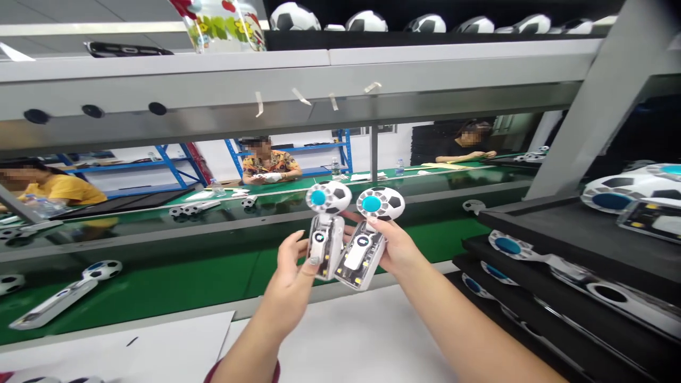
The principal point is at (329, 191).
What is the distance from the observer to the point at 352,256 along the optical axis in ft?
0.714

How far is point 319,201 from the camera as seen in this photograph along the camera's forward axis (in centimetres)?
22.9

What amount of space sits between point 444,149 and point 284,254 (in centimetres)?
213.6

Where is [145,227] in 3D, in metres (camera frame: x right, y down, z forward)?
(-1.004, 0.257, 0.912)

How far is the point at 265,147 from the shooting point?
4.490 feet

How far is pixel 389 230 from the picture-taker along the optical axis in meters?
0.212

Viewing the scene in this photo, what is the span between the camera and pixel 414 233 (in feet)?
2.410

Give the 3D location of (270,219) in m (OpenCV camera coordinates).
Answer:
(-0.260, 0.160, 0.734)

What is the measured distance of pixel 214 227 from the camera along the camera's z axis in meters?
0.659

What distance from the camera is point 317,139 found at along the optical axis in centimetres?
333.3

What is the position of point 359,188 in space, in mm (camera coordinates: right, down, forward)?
(228, -36, 1262)

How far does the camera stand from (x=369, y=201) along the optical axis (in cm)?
22.7

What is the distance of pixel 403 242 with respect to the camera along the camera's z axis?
210 millimetres
